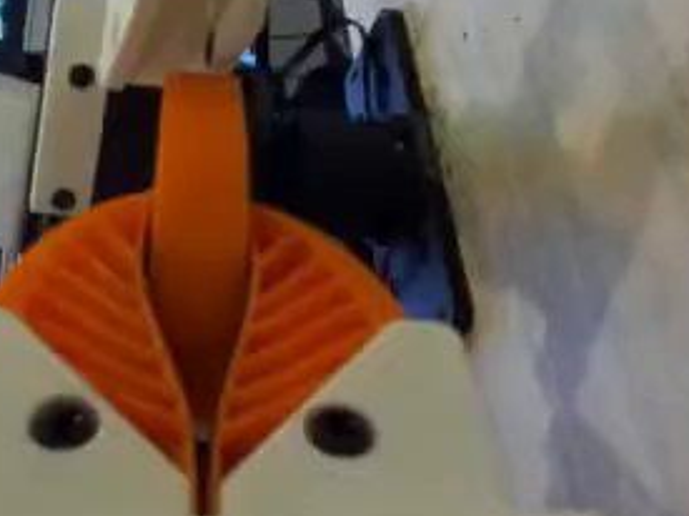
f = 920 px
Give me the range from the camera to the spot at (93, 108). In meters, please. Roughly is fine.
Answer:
0.27 m
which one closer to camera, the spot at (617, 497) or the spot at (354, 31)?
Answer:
The spot at (617, 497)
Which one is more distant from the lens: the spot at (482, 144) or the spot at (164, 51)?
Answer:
The spot at (482, 144)
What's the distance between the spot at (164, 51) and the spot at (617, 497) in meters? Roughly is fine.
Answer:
0.21 m
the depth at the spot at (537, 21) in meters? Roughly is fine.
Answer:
0.38 m
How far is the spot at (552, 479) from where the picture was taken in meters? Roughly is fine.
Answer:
0.36 m
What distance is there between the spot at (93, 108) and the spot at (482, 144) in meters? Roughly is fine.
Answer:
0.20 m
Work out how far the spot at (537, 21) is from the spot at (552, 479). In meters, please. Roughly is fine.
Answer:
0.18 m
